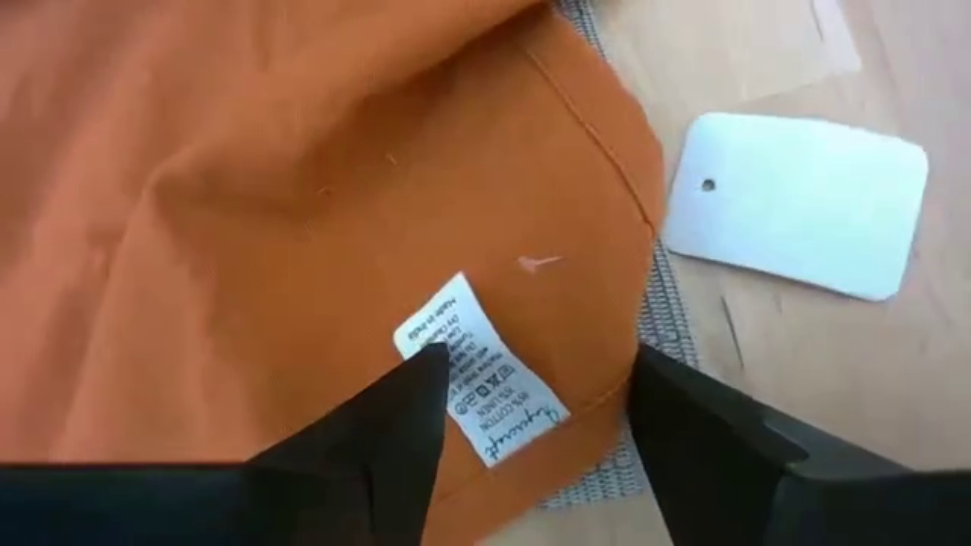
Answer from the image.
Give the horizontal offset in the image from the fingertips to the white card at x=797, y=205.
Right: 6.0 centimetres
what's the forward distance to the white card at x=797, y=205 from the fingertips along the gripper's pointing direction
Approx. 1.4 centimetres
